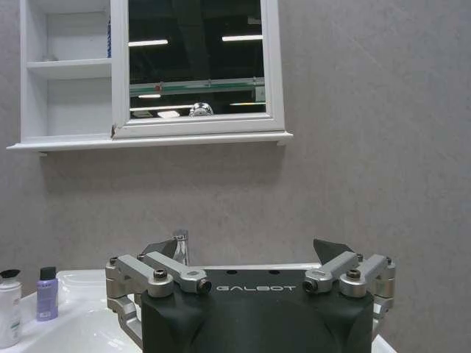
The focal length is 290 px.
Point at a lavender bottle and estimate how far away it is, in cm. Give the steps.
Position in the image: (46, 312)
Edge pixels: (47, 267), (47, 320)
Span in pixels = 320 - 267 = 53 px
Physical span ≈ 12.5 cm
Depth = focal length · physical span / span in pixels = 290 · 12.5 / 53 = 68.4 cm
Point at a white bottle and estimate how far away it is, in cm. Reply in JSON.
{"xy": [12, 310], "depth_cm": 56.7}
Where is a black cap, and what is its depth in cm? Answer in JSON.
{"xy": [48, 272], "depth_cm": 68.5}
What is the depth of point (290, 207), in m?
0.867
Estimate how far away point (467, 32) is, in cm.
86.6
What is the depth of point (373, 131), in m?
0.865
